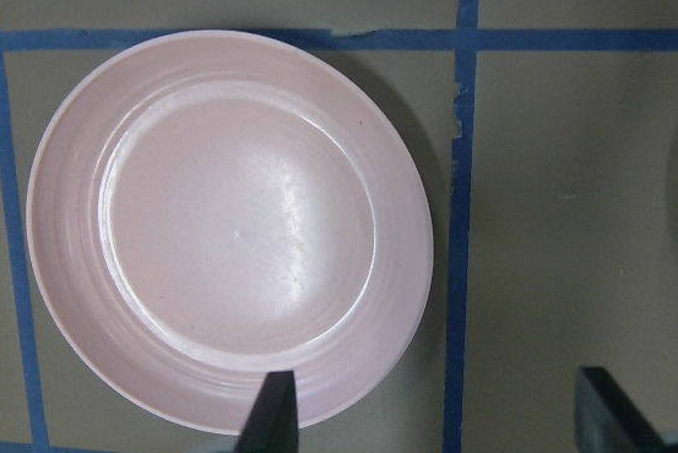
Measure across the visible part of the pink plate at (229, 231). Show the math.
Physical size ≈ 20.2 cm
Edge pixels: (29, 251), (428, 209)
Size in the image = √((428 - 29)² + (251 - 209)²) = 401 px
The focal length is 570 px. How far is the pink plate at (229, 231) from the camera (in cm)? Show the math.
Distance from the camera = focal length × physical size / size in the image = 570 × 20.2 / 401 = 28.7 cm
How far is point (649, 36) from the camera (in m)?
0.26
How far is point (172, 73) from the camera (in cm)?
27.3
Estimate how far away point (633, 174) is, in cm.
27.1
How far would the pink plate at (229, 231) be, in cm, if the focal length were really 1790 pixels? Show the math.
Distance from the camera = focal length × physical size / size in the image = 1790 × 20.2 / 401 = 90.2 cm
